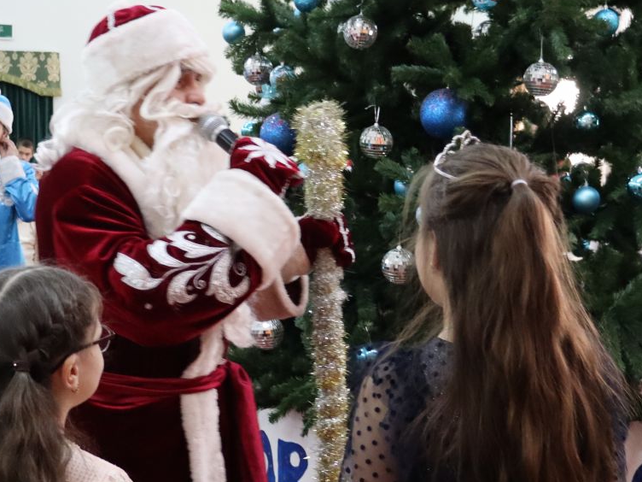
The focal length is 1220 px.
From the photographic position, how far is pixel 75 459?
1.62 m

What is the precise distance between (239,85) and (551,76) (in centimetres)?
1086

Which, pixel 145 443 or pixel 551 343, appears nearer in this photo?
pixel 551 343

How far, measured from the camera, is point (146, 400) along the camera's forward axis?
7.49ft

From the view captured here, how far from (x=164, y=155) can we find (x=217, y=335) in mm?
362

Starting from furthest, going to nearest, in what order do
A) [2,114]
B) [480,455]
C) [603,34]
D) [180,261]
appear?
[2,114]
[603,34]
[180,261]
[480,455]

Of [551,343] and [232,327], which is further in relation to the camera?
[232,327]

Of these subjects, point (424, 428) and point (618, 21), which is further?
point (618, 21)

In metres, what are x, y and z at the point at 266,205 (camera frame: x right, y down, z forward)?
(-0.10, -0.06, 2.19)

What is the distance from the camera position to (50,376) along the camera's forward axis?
1627 millimetres

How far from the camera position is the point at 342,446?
2.38 metres

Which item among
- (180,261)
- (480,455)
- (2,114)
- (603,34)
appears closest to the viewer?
(480,455)

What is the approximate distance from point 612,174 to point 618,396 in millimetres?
1867

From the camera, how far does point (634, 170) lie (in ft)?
10.9

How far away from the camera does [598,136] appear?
11.2 ft

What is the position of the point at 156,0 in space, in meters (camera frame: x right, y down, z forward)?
(-1.76, -2.56, 13.13)

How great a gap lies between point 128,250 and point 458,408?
2.89 ft

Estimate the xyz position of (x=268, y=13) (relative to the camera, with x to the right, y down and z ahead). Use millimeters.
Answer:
(-158, -684, 3695)

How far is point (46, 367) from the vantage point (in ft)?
5.28

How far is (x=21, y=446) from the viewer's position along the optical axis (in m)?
1.54

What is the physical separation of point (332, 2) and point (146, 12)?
3.92 ft

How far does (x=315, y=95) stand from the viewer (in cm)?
349

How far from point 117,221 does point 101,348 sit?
48 cm
